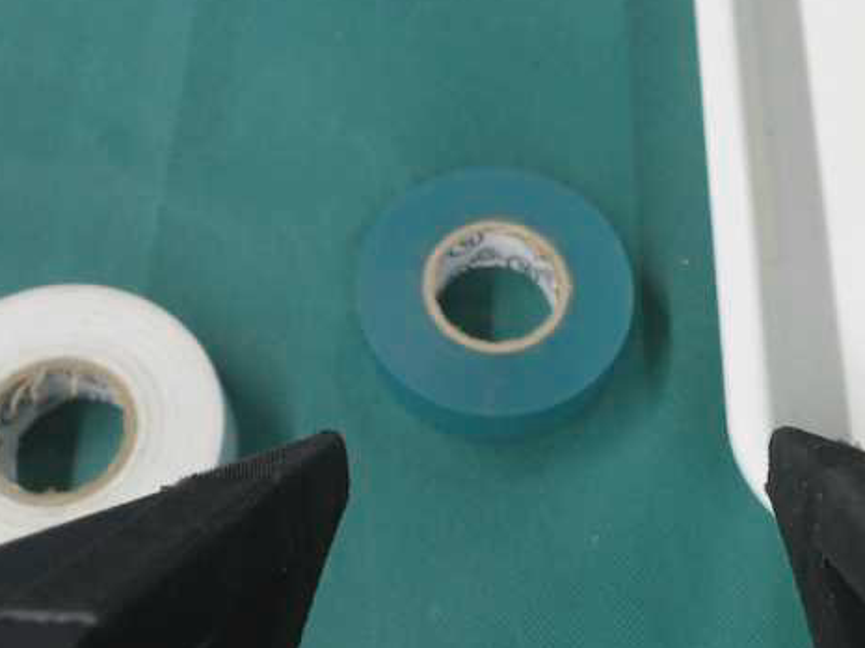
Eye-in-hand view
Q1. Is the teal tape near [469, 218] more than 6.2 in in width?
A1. no

